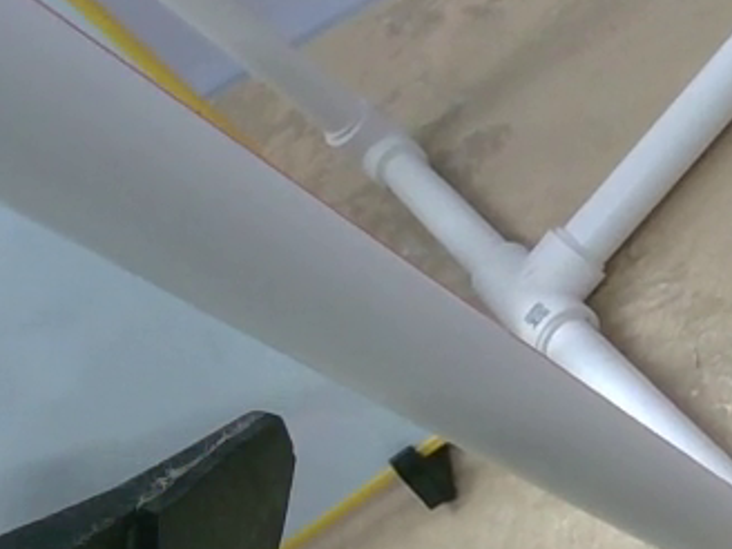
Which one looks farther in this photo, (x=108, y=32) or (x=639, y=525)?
(x=108, y=32)

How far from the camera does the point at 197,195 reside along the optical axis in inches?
5.71

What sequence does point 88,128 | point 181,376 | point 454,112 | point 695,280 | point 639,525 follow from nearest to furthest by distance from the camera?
point 88,128 < point 639,525 < point 695,280 < point 181,376 < point 454,112

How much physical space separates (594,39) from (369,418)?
249 mm

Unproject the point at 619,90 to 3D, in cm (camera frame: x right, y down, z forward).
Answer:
(13.2, -9.7, 49.7)

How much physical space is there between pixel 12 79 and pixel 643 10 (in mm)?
443

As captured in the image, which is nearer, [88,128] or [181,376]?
[88,128]

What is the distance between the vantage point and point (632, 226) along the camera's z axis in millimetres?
432

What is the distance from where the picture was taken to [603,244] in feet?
1.41

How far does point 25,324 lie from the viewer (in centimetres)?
44.3

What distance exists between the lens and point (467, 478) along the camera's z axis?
0.45 metres

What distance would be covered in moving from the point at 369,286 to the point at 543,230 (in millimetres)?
336

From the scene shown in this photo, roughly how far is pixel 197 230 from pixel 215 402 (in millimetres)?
312

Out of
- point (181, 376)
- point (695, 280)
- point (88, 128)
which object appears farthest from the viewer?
point (181, 376)

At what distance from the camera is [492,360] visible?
0.599ft

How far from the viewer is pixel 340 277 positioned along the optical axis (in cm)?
16.1

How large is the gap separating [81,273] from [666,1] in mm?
316

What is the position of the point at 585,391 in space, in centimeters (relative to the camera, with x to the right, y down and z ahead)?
(4.7, 2.5, 20.4)

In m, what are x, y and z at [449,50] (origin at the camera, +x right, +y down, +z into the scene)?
(0.056, -0.143, 0.632)

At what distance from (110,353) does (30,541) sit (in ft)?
1.14

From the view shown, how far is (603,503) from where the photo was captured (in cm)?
21.6

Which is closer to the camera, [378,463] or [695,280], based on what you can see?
[695,280]

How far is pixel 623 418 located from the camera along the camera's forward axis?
0.21 m
